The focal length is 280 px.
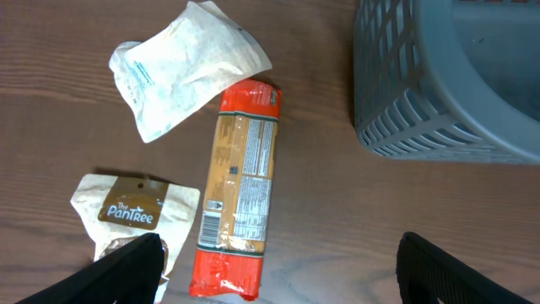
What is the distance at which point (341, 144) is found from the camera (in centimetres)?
39.9

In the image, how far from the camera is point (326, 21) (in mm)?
433

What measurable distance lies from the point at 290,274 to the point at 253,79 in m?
0.27

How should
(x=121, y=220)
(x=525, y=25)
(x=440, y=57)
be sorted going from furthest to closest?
(x=525, y=25) > (x=121, y=220) > (x=440, y=57)

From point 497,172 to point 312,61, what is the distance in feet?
1.04

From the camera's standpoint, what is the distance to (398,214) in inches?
15.10

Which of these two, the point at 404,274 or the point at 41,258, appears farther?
the point at 41,258

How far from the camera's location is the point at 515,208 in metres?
0.39

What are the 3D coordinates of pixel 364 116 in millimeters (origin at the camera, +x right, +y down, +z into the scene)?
(107, -41, 316)

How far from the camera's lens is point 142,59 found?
1.180 ft

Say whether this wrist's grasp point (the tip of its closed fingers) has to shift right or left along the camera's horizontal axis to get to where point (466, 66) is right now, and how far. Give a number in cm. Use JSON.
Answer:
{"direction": "right", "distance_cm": 9.1}

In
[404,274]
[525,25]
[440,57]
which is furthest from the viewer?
[525,25]

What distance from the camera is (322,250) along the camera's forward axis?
37.5 centimetres

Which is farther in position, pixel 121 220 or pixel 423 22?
pixel 121 220

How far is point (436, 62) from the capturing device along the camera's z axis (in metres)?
0.13

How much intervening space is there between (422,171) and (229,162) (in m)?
0.28

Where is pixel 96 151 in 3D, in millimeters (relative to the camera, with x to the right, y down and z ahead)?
(-255, -1, 395)

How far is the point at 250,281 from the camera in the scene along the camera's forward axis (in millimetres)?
341

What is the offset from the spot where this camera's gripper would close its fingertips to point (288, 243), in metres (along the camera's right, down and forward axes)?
(0.023, 0.092, 0.280)

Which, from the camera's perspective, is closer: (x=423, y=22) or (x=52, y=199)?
(x=423, y=22)

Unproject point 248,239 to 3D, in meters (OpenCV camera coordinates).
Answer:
(-0.030, 0.111, 0.350)

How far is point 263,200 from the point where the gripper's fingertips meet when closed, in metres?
0.27

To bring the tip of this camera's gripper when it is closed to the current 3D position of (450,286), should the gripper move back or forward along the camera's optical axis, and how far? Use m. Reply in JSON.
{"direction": "back", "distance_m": 0.031}

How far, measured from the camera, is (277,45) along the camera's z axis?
0.42 metres

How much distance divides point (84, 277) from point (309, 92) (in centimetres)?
38.1

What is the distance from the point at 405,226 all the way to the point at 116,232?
380 mm

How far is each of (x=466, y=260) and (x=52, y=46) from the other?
68.8 cm
